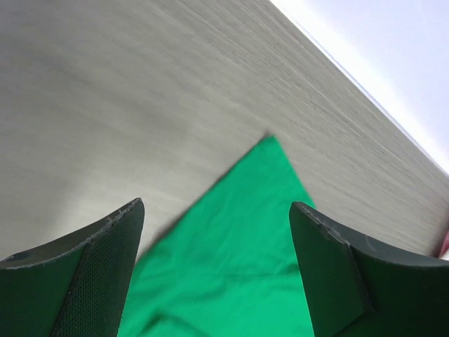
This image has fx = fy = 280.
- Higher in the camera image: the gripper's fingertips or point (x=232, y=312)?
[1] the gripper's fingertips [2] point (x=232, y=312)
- 1
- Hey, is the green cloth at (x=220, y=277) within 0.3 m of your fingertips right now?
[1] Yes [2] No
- 1
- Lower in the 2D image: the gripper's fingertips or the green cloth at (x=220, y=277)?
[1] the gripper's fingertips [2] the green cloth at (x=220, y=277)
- 2
